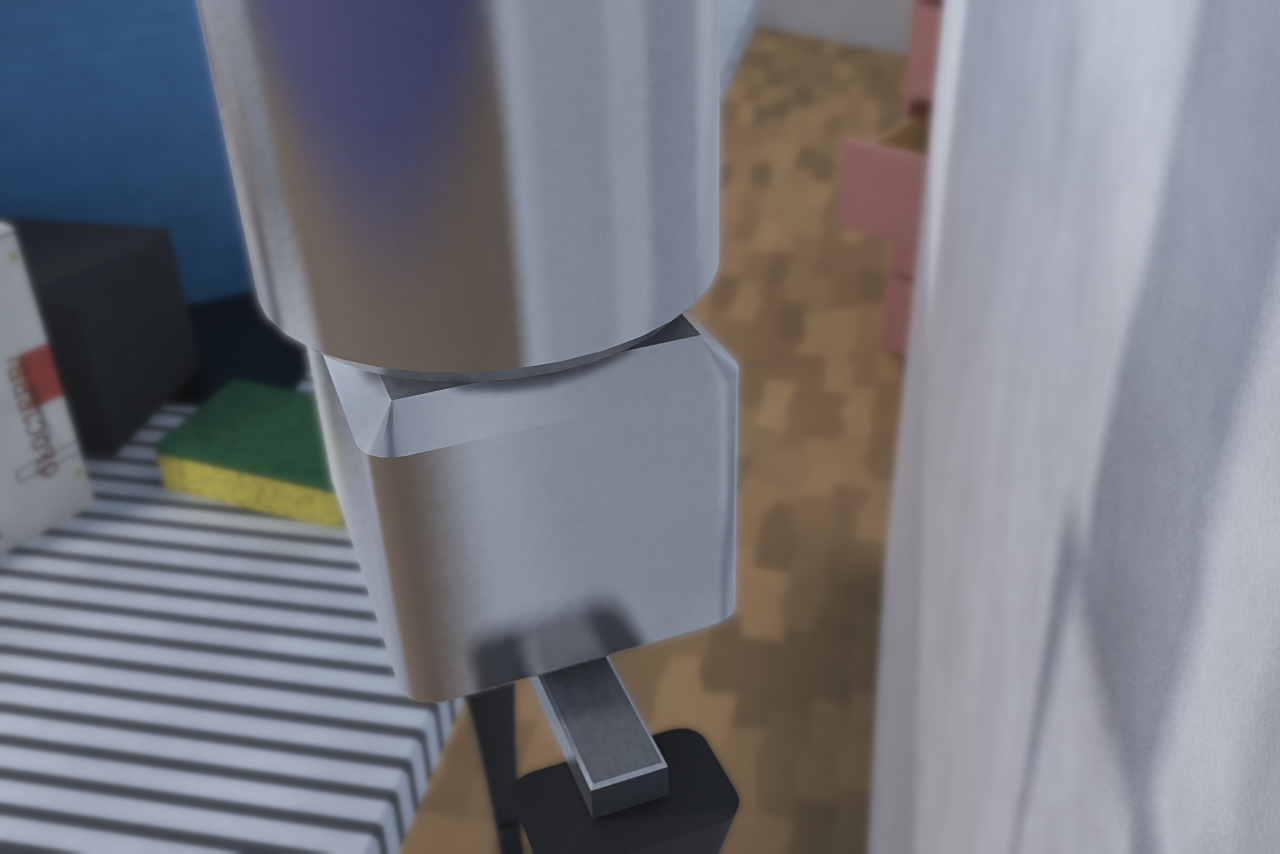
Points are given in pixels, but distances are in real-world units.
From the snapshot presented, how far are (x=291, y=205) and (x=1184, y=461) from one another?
0.410 ft

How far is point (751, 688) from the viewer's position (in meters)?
1.658

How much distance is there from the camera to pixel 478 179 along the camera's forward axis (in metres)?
0.132

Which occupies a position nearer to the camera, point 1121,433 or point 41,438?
point 1121,433

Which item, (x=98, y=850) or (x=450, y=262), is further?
(x=98, y=850)

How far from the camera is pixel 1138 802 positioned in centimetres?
19.1

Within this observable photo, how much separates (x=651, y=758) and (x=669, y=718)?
1.491m

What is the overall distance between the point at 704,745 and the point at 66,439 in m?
0.528

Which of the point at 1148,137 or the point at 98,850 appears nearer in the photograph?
the point at 1148,137

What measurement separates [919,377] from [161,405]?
70.8cm

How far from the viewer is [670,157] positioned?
142 mm

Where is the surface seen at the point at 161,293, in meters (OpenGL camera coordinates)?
(-0.258, 0.072, -0.701)

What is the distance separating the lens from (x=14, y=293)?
0.572 m

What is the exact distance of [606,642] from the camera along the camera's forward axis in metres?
0.169

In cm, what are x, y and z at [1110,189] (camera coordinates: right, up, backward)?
(9.5, 4.8, -26.3)

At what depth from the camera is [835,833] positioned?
1461 mm

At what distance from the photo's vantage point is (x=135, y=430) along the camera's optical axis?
68.8cm

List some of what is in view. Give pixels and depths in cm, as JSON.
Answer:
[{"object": "sponge", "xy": [254, 454], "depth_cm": 62.6}]
